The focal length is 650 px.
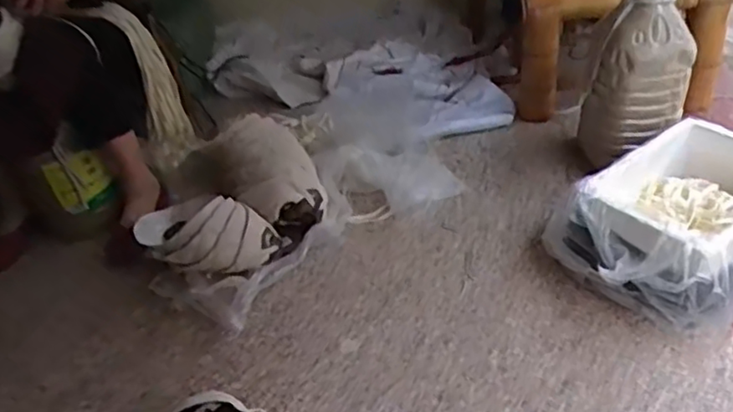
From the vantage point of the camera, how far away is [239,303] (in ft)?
3.482

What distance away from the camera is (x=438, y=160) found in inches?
55.78

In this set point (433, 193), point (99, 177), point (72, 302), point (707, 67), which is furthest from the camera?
point (707, 67)

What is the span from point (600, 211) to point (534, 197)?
297mm

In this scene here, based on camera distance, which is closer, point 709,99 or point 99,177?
point 99,177

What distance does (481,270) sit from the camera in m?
1.167

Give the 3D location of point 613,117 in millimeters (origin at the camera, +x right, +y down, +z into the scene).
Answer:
(505, -180, 1324)

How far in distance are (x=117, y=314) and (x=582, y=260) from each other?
79.1cm

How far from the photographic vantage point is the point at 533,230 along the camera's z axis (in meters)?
1.227

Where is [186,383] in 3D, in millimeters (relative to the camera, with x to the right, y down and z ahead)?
(-281, 276, 1010)

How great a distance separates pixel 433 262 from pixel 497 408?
31.5cm

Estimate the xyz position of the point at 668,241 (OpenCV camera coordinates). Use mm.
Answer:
(446, 53, 958)

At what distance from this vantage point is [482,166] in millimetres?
1421

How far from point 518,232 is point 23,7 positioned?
2.982 feet

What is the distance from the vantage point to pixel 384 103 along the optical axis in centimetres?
157.6

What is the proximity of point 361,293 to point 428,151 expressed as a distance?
438 millimetres

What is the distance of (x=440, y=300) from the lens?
3.666ft

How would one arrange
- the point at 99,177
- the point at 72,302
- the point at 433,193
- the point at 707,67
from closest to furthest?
the point at 72,302 < the point at 99,177 < the point at 433,193 < the point at 707,67

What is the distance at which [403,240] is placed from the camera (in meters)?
1.228

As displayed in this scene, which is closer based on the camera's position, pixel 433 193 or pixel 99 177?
pixel 99 177

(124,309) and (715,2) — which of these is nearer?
(124,309)

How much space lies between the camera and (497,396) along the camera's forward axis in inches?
37.79

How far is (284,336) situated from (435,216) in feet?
1.280
